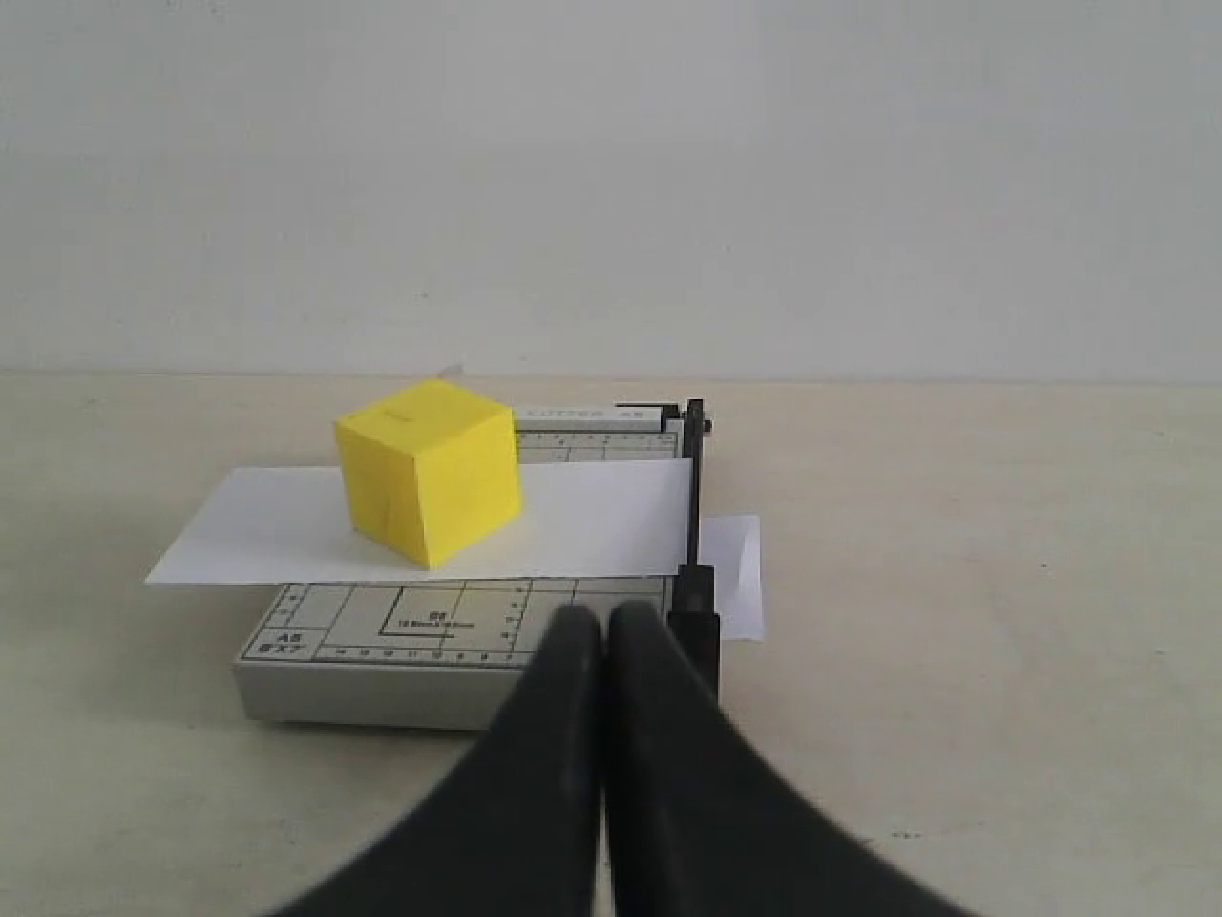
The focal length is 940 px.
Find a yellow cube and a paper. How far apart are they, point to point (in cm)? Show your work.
Yellow cube: pixel (430, 449), depth: about 41.5 cm
Paper: pixel (596, 516), depth: about 47.1 cm
Offset across the image: about 8.1 cm
Depth offset = 47.1 - 41.5 = 5.6 cm
Total distance = sqrt(offset across the image^2 + depth offset^2) = sqrt(8.1^2 + 5.6^2) = 9.8 cm
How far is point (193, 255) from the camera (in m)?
0.71
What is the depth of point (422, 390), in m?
0.47
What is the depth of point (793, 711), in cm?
39.8
